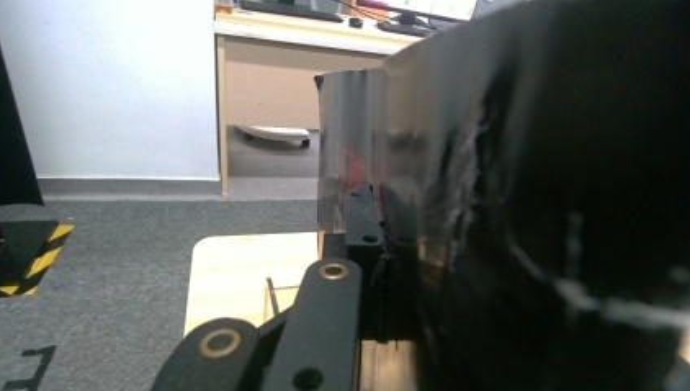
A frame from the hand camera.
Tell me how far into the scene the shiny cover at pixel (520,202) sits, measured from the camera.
4.9 cm
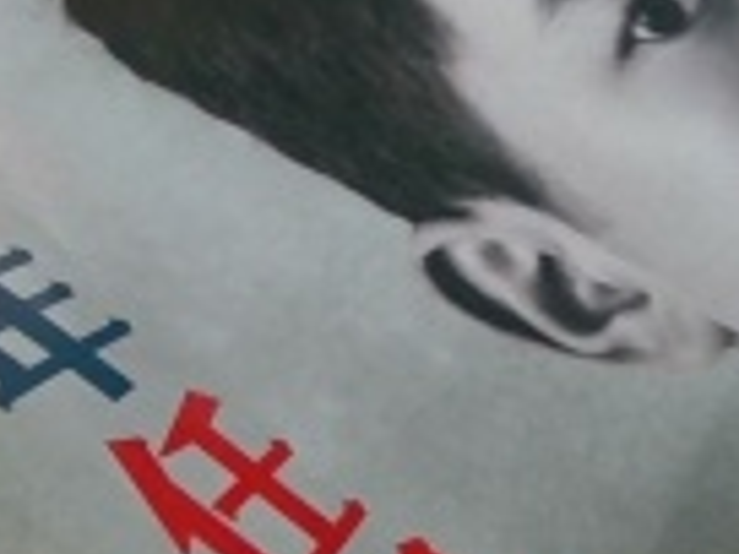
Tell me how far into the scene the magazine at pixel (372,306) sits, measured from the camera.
10.0 cm
